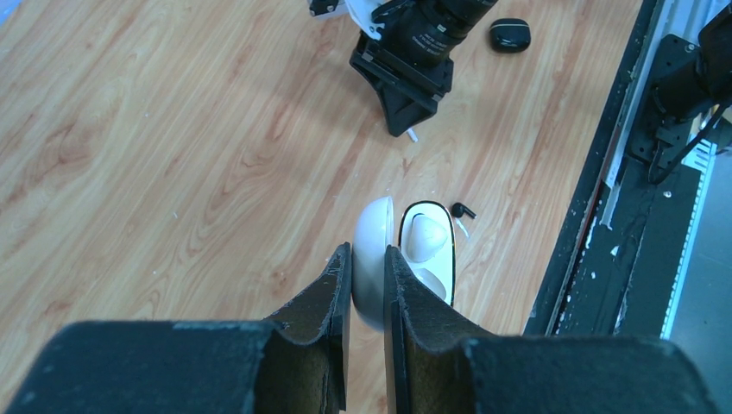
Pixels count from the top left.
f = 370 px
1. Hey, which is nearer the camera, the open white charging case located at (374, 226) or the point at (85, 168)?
the open white charging case located at (374, 226)
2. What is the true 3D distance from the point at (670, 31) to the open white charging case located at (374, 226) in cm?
approximately 63.4 cm
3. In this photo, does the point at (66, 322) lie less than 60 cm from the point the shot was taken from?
yes
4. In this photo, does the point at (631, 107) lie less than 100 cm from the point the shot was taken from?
yes
